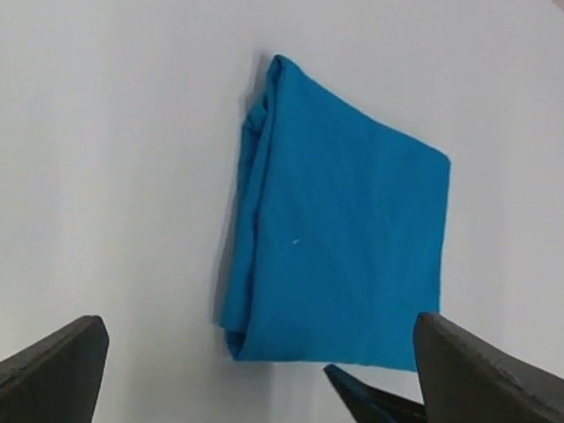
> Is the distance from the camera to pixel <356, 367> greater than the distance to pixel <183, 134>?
yes
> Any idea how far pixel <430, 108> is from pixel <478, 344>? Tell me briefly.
Somewhere around 48.0 centimeters.
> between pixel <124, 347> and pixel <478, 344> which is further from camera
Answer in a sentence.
Pixel <124, 347> is farther.
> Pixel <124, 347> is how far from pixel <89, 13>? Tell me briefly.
Straight line: 19.2 centimeters.
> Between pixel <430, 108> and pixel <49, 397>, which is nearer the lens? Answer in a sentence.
Pixel <49, 397> is closest.
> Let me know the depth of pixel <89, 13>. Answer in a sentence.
I'd estimate 32.3 centimeters.
